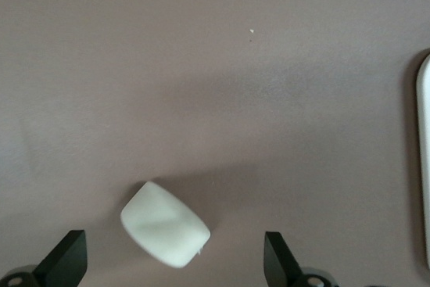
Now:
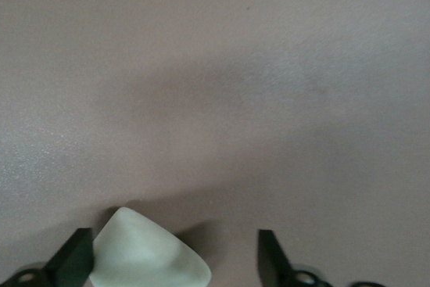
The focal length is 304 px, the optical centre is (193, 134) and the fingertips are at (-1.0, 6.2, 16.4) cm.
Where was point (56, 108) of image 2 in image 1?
[104, 105]
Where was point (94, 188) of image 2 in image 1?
[128, 166]
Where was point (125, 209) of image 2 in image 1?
[151, 182]
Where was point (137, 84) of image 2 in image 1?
[165, 92]
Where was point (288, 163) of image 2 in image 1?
[273, 158]
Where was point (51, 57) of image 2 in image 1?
[103, 68]
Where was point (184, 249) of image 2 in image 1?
[192, 216]
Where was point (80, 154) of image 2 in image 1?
[120, 141]
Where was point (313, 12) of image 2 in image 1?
[298, 46]
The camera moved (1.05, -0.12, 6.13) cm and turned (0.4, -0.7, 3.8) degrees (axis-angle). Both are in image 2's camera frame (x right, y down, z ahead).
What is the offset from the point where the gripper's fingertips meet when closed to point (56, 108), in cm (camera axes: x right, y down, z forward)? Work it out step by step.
In image 1: (104, 105)
Lens distortion: small
With the camera's turn undone = (104, 105) rotated by (-0.4, 0.7, -3.8) degrees = (106, 113)
Parallax in x = 106 - 56 = 50 px
Pixels from centre = 106 - 193 = -87 px
Depth = (focal length × move right - pixels from centre × move ahead) / parallax = (304 × 1.05 - (-87) × 6.13) / 50 = (319.2 - (-533.31)) / 50 = 852.51 / 50 = 17.1 cm
Right of the camera = (x - centre x) × depth / focal length = (56 - 193) × 17.1 / 304 = -7.7 cm
Down from the camera = (y - centre y) × depth / focal length = (108 - 134) × 17.1 / 304 = -1.5 cm
From the fingertips = (right, down, depth) - fingertips = (-7.7, -1.5, 17.1) - (-1.0, 6.2, 16.4) = (-6.7, -7.7, 0.7) cm
Would closing now pinch that exact spot? no
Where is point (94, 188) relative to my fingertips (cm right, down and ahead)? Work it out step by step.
In image 1: (128, 166)
Lens distortion: small
With the camera's turn undone = (128, 166) rotated by (-0.4, 0.7, -3.8) degrees = (134, 172)
Parallax in x = 134 - 94 = 40 px
Pixels from centre = 134 - 193 = -59 px
Depth = (focal length × move right - pixels from centre × move ahead) / parallax = (304 × 1.05 - (-59) × 6.13) / 40 = (319.2 - (-361.67)) / 40 = 680.87 / 40 = 17.0 cm
Right of the camera = (x - centre x) × depth / focal length = (94 - 193) × 17.0 / 304 = -5.5 cm
Down from the camera = (y - centre y) × depth / focal length = (188 - 134) × 17.0 / 304 = 3.0 cm
From the fingertips = (right, down, depth) - fingertips = (-5.5, 3.0, 17.0) - (-1.0, 6.2, 16.4) = (-4.5, -3.2, 0.6) cm
Would closing now pinch that exact spot? no
